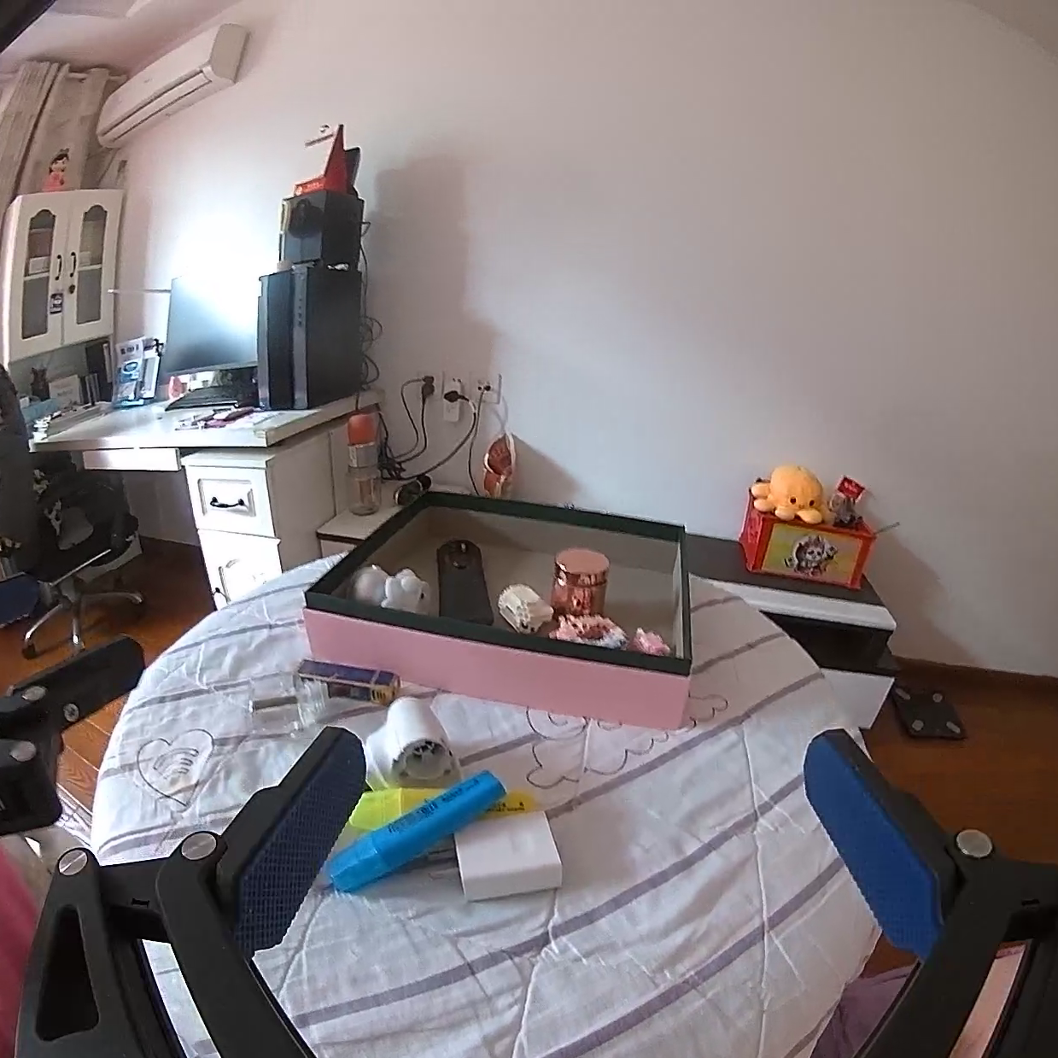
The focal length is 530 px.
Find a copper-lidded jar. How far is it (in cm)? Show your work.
Pixel: (583, 572)
Endpoints: (553, 579), (606, 585)
Size in pixels = √((606 − 553)² + (585 − 579)²) = 53 px
Actual size ≈ 4.4 cm
Distance = focal length × actual size ÷ size in pixels = 530 × 4.4 ÷ 53 = 44.0 cm
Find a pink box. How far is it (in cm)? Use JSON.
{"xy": [479, 661], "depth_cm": 34.4}
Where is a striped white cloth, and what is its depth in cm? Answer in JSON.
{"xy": [702, 938], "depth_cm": 20.8}
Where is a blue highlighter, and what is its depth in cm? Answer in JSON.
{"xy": [384, 850], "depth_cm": 21.8}
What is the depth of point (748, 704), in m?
0.372
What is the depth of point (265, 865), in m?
0.063
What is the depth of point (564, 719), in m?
0.348
